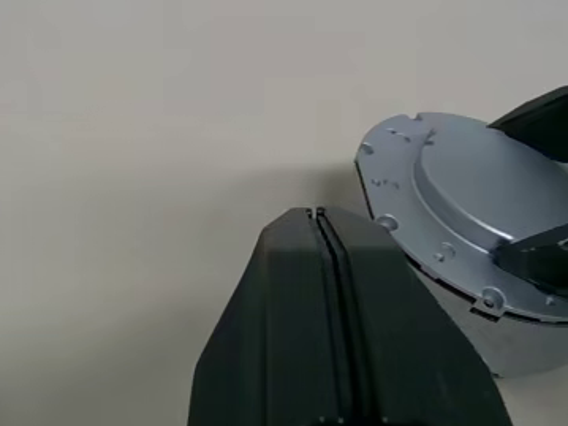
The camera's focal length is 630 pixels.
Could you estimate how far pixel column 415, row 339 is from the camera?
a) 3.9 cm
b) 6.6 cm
b

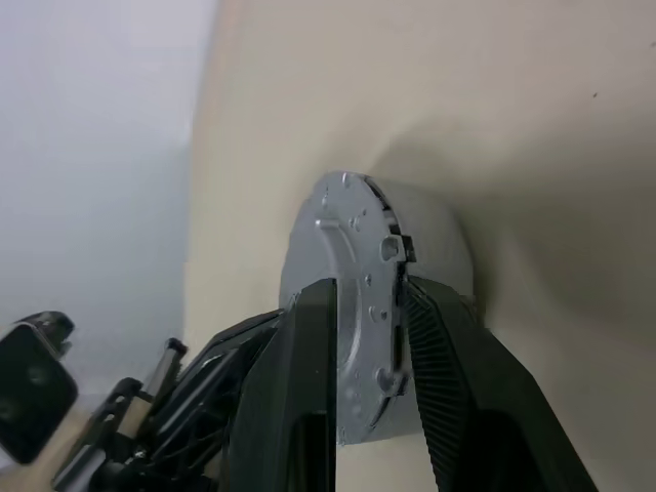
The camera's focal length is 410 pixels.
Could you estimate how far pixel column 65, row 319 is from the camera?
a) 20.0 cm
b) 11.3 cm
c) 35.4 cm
a

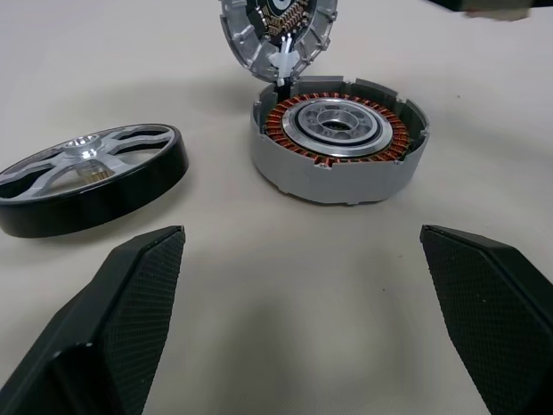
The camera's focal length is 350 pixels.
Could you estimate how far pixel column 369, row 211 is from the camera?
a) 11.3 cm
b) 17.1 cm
b

